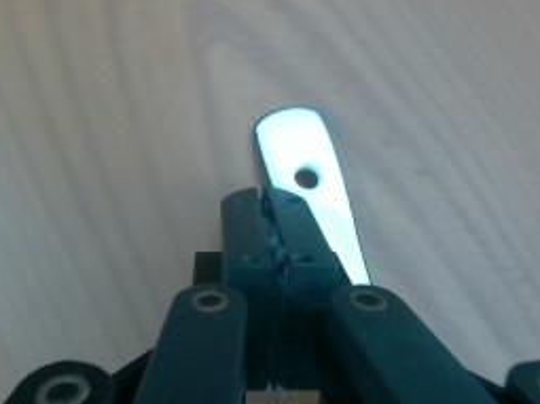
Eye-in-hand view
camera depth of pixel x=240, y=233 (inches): 3.3
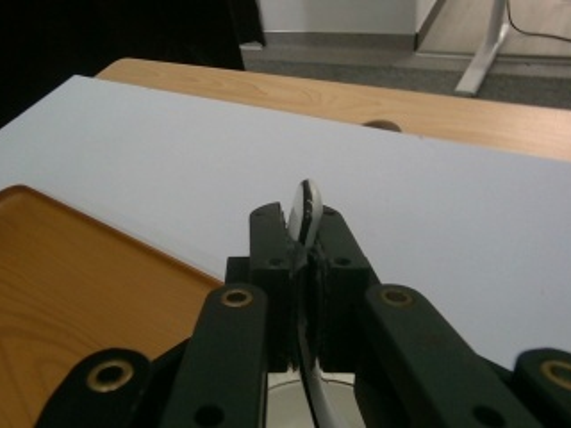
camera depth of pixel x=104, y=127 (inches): 20.2
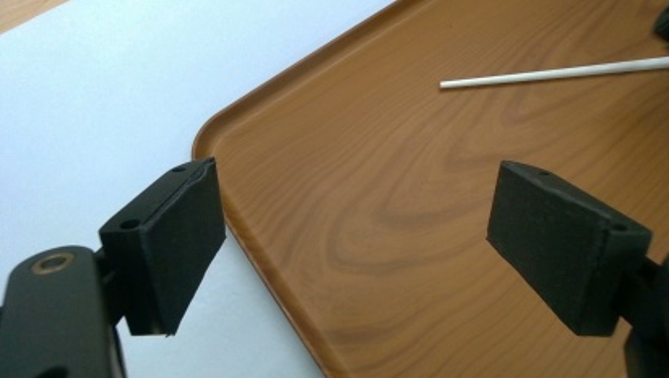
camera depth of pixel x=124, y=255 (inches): 2.8
